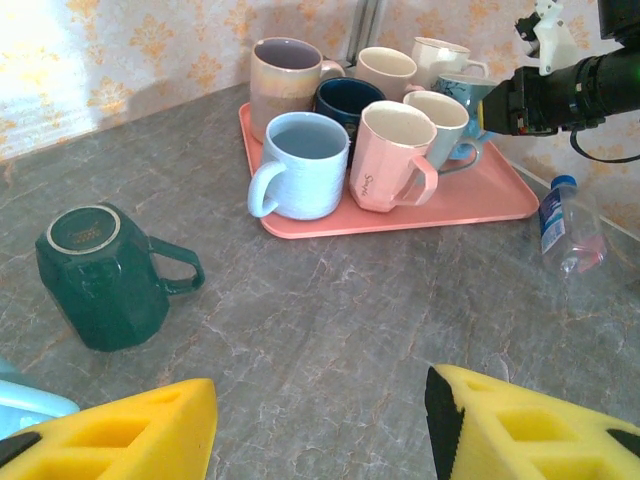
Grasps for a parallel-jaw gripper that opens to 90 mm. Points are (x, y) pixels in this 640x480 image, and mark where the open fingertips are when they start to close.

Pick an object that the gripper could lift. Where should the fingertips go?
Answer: [[45, 298], [157, 231]]

